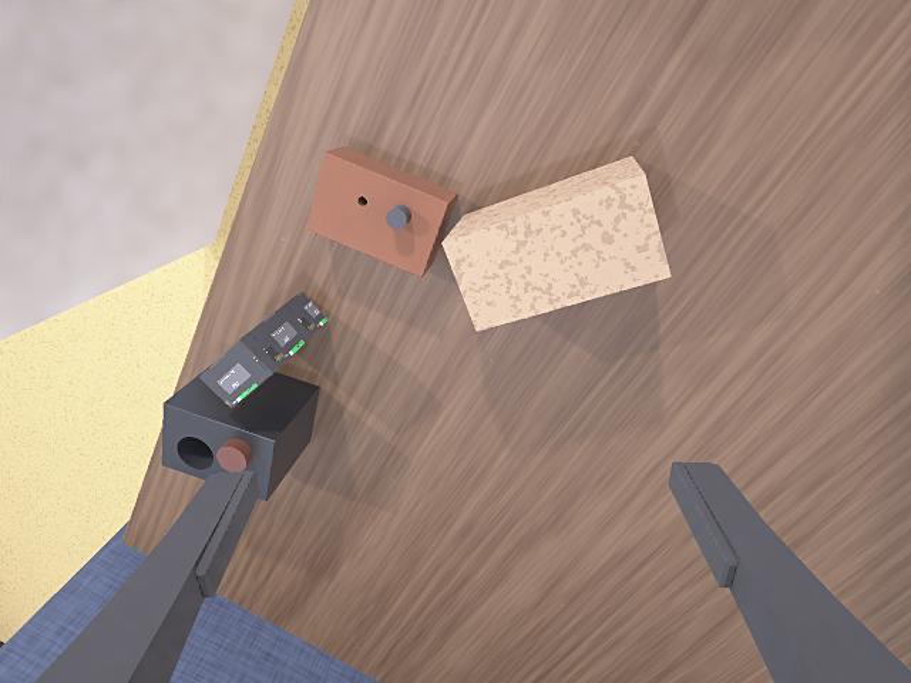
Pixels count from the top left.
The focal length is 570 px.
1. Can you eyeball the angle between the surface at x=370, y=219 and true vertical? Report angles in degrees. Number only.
90
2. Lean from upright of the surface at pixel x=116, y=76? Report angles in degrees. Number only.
0
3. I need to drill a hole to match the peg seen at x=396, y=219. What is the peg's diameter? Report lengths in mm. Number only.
13
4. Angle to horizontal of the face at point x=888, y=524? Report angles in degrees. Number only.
0
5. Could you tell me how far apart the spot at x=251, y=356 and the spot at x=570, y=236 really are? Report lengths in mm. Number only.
206
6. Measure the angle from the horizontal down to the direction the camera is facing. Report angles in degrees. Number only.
63
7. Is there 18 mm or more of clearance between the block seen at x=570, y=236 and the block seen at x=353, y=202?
no
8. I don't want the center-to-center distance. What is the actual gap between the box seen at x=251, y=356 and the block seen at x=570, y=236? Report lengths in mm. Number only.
129
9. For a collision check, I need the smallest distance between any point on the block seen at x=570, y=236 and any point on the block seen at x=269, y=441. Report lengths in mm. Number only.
167
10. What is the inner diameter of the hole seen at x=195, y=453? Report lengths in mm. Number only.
29
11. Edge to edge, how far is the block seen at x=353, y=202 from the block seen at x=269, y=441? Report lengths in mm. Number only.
136
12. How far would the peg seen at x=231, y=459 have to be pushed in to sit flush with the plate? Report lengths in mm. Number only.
10
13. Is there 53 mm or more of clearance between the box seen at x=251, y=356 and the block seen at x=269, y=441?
no
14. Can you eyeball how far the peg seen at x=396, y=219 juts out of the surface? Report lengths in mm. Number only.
11
